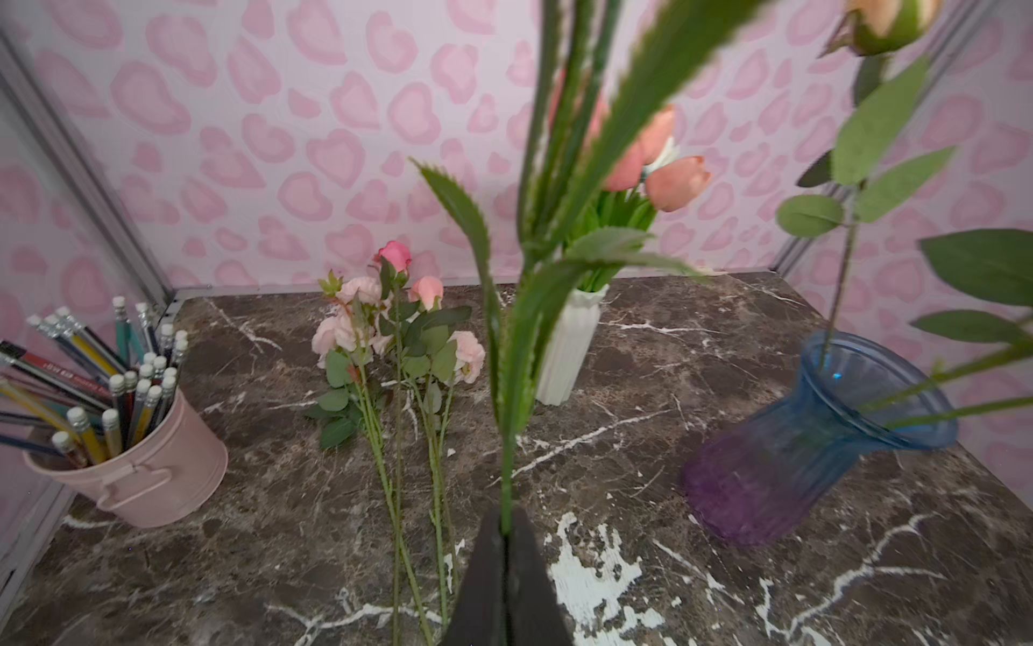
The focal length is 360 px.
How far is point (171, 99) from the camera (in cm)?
42.3
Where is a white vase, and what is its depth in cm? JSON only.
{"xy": [579, 317], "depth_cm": 38.4}
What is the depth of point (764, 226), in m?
0.749
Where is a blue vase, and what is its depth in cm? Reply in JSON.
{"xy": [762, 472], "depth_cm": 33.8}
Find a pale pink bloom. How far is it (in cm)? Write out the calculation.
Location: (468, 348)
Endpoints: (465, 331), (472, 381)
Apparent span = √((472 - 465)² + (381 - 331)²) = 50 px
Physical span ≈ 6.5 cm
Distance from the camera = focal length × physical span / apparent span = 360 × 6.5 / 50 = 46.8 cm
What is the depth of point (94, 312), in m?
0.465
